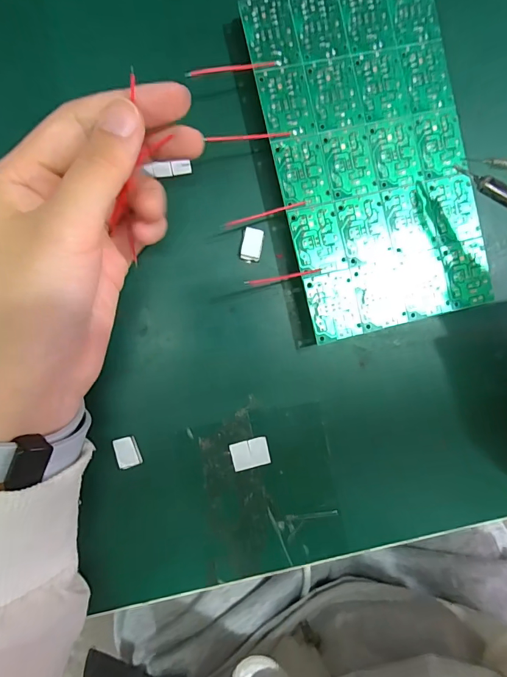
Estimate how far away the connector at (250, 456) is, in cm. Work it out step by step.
Opposite edges: (231, 458), (268, 448)
Physical size ≈ 2.1 cm
Apparent size = √((268 − 231)² + (458 − 448)²) = 38 px
Focal length ≈ 400 px
Depth = focal length × physical size ÷ apparent size = 400 × 2.1 ÷ 38 = 22.1 cm
